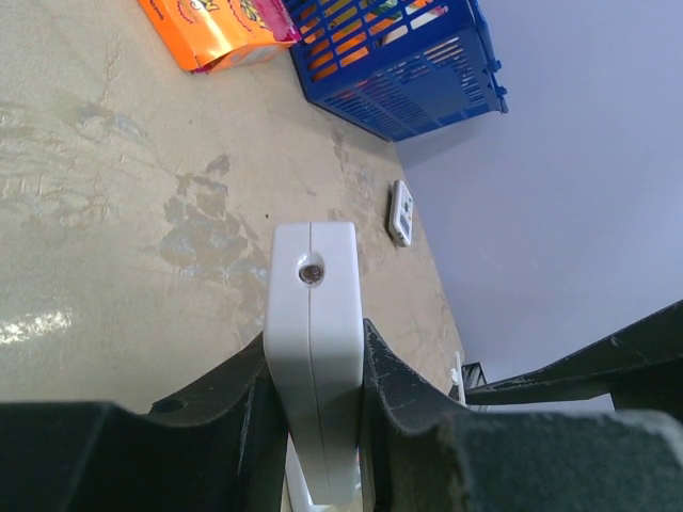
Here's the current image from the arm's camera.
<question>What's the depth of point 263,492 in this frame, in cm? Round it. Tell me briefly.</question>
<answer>It's roughly 9 centimeters from the lens.</answer>
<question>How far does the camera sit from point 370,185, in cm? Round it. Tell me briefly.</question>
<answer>About 60 centimeters.</answer>
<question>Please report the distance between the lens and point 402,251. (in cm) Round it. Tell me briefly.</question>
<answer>Maybe 65 centimeters.</answer>
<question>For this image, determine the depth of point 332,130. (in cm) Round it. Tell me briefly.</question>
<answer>I'd say 54 centimeters.</answer>
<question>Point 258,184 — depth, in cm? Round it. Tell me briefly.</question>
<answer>Estimated at 35 centimeters.</answer>
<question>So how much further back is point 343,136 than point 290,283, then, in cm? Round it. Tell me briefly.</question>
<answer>Around 48 centimeters, I think.</answer>
